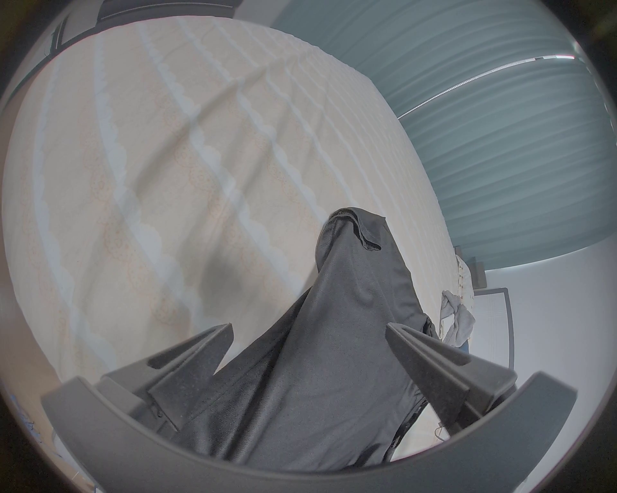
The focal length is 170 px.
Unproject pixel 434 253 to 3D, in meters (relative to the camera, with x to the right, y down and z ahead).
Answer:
(0.475, 0.029, 0.531)

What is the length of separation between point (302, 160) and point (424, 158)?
57.19 inches

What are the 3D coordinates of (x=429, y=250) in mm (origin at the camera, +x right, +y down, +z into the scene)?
(404, 15, 477)

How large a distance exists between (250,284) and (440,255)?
0.812 metres

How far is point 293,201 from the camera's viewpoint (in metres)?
0.168

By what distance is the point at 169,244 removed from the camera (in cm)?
9.3

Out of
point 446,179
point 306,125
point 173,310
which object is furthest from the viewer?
point 446,179

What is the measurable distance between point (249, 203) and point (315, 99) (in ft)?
0.855

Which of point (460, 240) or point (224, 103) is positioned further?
point (460, 240)

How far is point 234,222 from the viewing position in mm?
126

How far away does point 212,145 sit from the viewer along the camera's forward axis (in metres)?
0.122

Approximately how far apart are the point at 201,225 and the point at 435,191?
166.7 cm

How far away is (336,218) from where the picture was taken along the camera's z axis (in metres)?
0.187

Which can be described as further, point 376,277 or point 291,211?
point 376,277

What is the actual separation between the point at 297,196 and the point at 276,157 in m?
0.049

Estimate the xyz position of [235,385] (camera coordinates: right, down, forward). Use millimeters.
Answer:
(-53, 103, 94)

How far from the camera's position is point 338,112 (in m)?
0.281

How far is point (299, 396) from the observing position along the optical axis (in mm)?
120

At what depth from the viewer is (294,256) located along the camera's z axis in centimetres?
15.6

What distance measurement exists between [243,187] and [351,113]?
1.195 feet

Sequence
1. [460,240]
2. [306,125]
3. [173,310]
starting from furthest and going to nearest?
[460,240] → [306,125] → [173,310]

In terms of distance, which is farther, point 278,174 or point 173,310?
point 278,174

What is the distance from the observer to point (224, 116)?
0.430 ft
